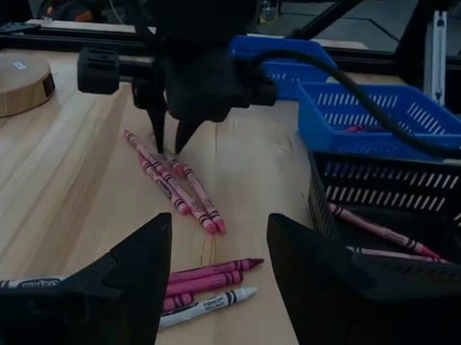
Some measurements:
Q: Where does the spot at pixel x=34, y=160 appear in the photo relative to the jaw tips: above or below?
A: above
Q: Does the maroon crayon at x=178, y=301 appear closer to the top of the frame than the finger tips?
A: no
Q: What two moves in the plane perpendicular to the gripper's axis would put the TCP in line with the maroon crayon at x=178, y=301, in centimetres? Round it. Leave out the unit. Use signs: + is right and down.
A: [-2, 10]
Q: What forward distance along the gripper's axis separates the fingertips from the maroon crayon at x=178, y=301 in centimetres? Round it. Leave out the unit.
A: 7
